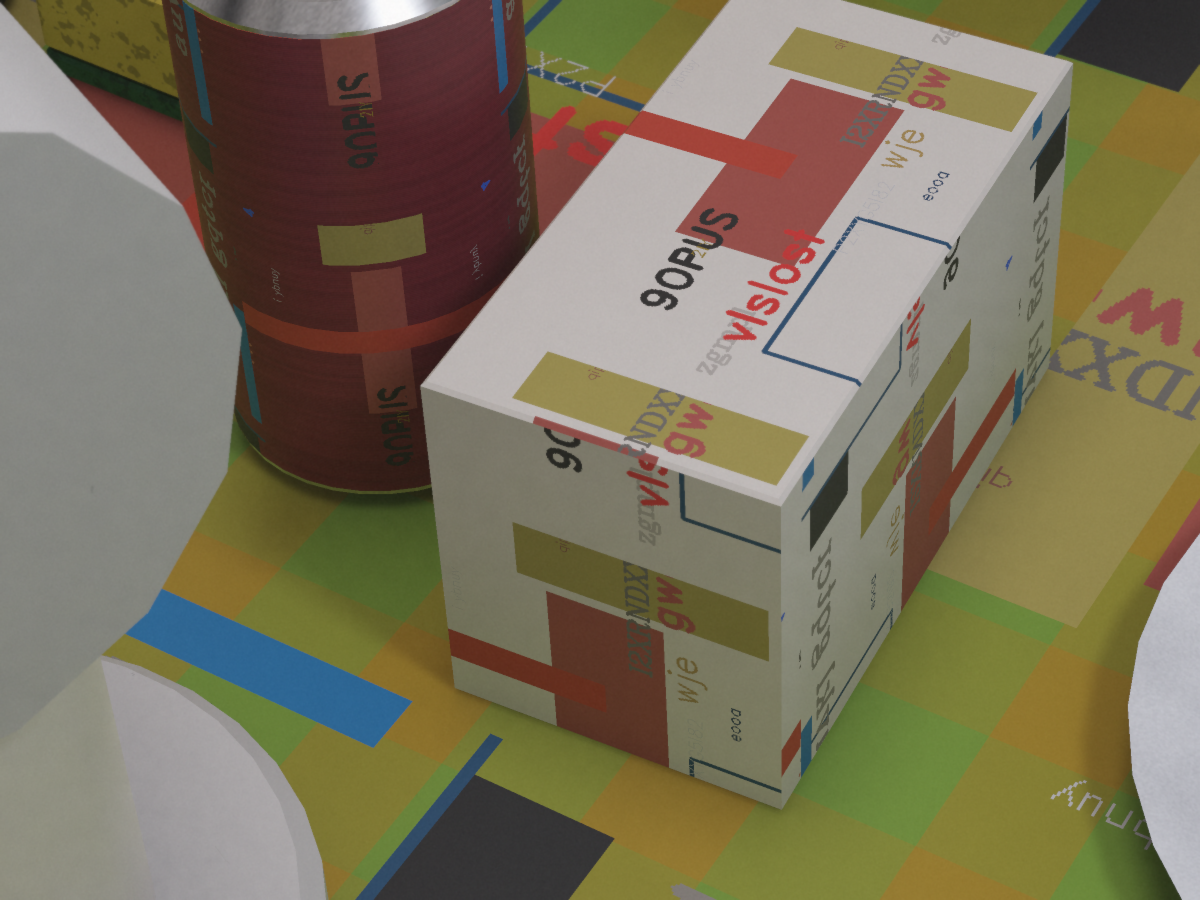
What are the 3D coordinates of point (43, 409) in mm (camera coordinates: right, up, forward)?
(-68, 5, 380)

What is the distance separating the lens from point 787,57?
592 millimetres

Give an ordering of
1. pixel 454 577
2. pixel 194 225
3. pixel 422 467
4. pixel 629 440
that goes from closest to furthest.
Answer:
1. pixel 629 440
2. pixel 454 577
3. pixel 422 467
4. pixel 194 225

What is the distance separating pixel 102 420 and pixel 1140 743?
0.765ft

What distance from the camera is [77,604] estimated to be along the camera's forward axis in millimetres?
404

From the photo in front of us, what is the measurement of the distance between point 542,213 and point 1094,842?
0.677 ft

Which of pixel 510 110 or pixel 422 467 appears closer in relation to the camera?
pixel 510 110

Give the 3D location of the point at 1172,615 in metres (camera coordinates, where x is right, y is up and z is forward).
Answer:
(0.105, -0.030, 0.571)

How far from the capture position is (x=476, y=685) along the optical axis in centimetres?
58.3

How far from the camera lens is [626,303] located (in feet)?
1.785

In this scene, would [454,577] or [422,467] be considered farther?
[422,467]

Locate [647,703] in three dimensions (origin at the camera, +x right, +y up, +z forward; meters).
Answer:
(0.009, -0.046, 0.561)

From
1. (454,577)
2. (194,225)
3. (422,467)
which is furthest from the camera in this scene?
(194,225)

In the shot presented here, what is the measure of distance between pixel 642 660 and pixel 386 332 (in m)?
0.085

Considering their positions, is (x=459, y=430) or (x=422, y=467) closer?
(x=459, y=430)

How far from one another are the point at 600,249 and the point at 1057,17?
216 millimetres

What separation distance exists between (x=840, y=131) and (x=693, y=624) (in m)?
0.101

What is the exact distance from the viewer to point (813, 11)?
60.3 cm

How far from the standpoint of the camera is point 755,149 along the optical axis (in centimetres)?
57.3

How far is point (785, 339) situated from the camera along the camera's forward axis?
53.6cm

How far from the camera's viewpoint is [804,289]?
0.545 metres

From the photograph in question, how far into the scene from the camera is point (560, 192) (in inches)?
27.24

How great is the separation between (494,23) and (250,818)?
0.149 meters
